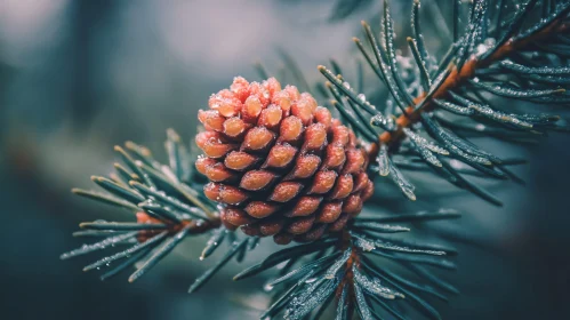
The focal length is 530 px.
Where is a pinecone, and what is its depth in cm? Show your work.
Pixel: (280, 161)
Edge pixels: (200, 111), (353, 216)
Apparent size = √((353 − 200)² + (216 − 111)²) = 186 px
Physical size ≈ 4.5 cm
Depth = focal length × physical size / apparent size = 530 × 4.5 / 186 = 12.8 cm
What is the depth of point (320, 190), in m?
0.128
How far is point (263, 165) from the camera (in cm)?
12.8
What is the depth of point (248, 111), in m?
0.126
